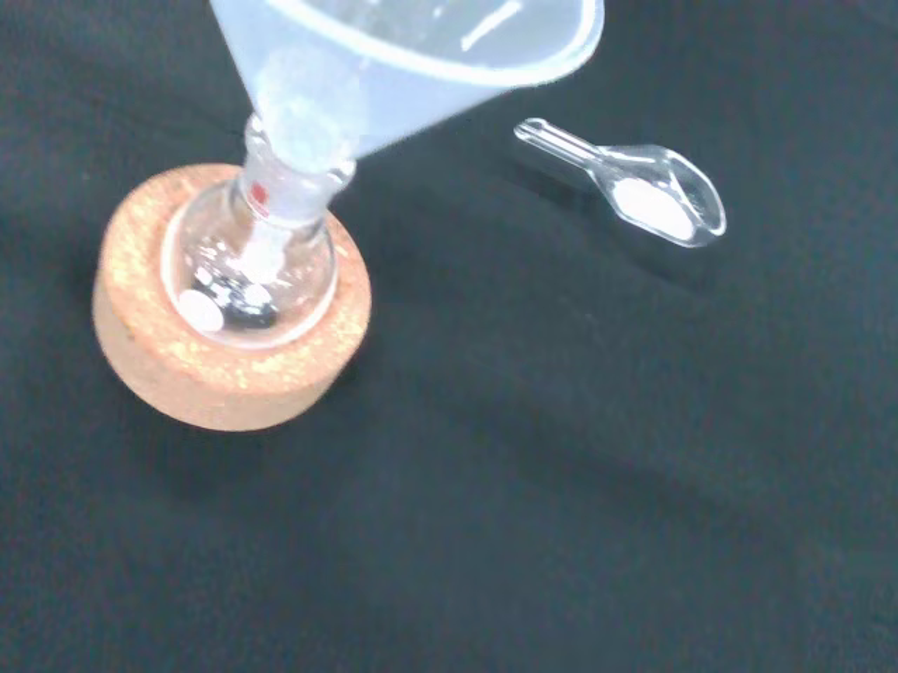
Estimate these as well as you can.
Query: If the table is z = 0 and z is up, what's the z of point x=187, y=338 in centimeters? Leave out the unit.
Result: 3.3
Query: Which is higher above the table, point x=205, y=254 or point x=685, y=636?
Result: point x=205, y=254
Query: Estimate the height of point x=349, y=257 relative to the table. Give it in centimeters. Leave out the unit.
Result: 3.3
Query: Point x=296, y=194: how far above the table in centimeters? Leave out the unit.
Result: 8.1
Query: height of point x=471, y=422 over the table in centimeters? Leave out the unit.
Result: 0.0
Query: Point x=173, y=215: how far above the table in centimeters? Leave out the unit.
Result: 3.6
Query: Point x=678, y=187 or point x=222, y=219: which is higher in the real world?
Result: point x=222, y=219
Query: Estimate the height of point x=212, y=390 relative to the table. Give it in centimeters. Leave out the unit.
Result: 2.8
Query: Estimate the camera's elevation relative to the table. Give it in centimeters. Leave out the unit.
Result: 25.1
